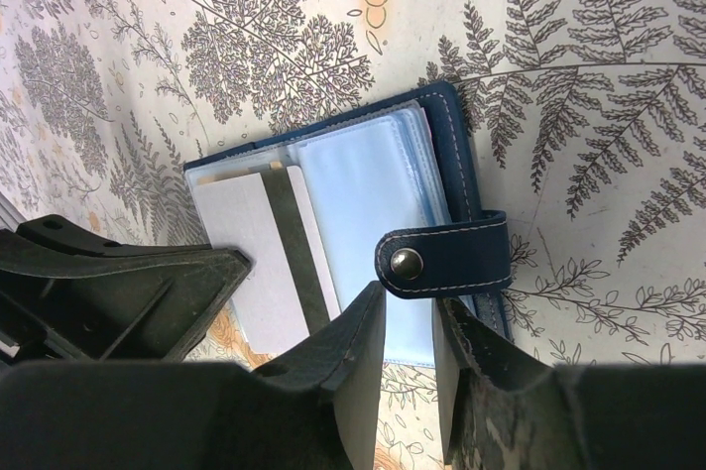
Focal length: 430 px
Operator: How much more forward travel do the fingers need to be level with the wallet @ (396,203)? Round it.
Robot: 2 cm.
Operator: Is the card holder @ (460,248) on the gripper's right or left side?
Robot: Right.
